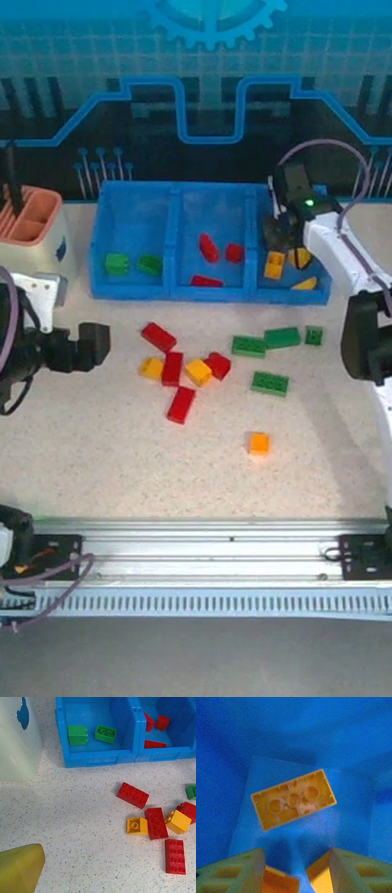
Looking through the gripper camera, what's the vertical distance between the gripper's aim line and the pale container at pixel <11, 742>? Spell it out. Thirty-seven millimetres up.
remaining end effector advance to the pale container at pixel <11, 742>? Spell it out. One hundred seventy-one millimetres.
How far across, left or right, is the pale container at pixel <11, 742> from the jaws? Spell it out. One hundred sixty-three millimetres left.
